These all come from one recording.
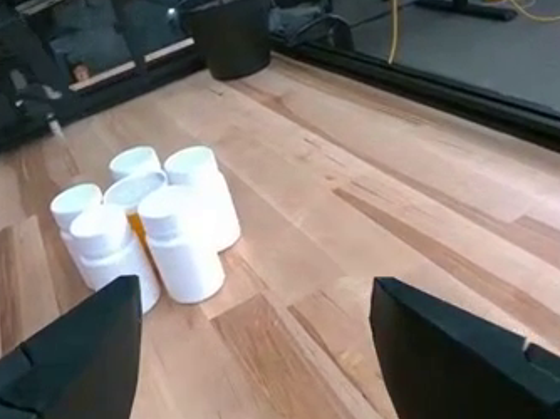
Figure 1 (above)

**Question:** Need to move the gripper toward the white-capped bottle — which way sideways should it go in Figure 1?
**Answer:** left

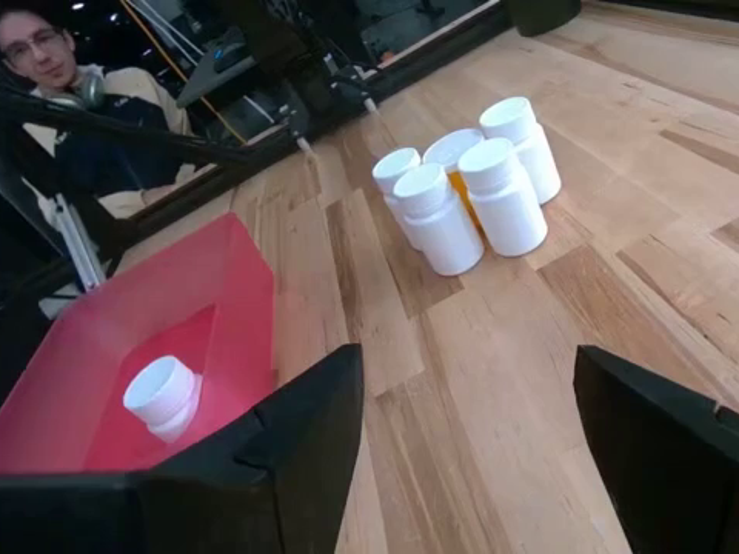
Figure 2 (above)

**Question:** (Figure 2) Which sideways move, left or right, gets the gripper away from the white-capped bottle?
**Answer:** left

